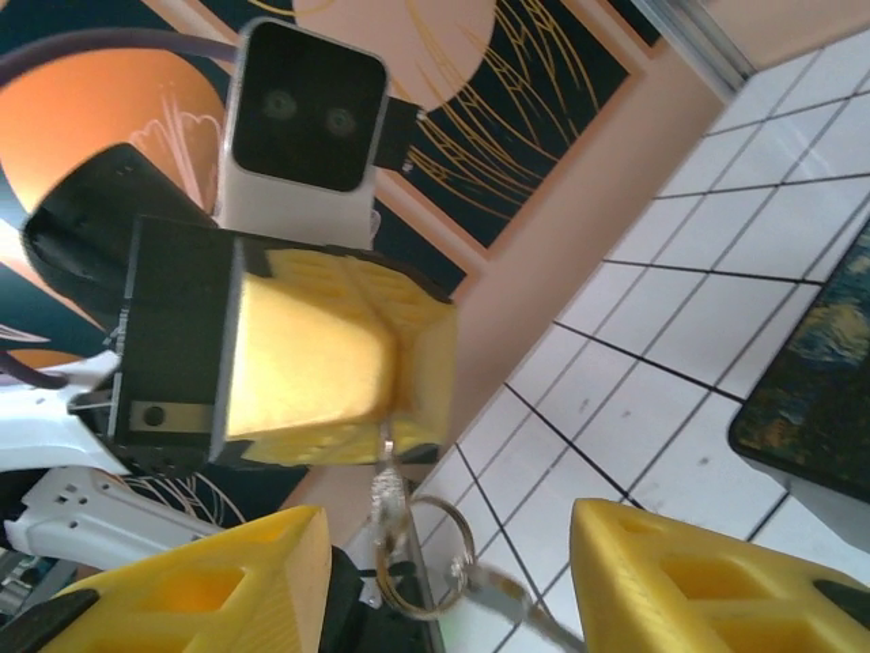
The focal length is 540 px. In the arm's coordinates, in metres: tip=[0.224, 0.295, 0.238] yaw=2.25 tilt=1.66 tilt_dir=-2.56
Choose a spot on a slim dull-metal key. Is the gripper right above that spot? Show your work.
Slim dull-metal key: at (386, 482)
Spot straight below the gripper: (446, 530)
Gap right in the picture ≈ -0.003 m
Gap up in the picture ≈ 0.006 m
Picture right, in the arm's axes = (cos(yaw), sin(yaw)) = (cos(2.25), sin(2.25)) = (-0.628, 0.778)
Picture up, in the arm's axes = (-sin(yaw), cos(yaw)) = (-0.778, -0.628)
Move = gap right × picture right + gap up × picture up = -0.003 × (-0.628, 0.778) + 0.006 × (-0.778, -0.628) = (-0.003, -0.006) m
Goal = tip + move = (0.224, 0.295) + (-0.003, -0.006) = (0.221, 0.289) m
Length of the move = √((-0.003)² + (-0.006)²) = 0.007 m
Lined up (within 0.02 m)? 0.007 < 0.02, so yes
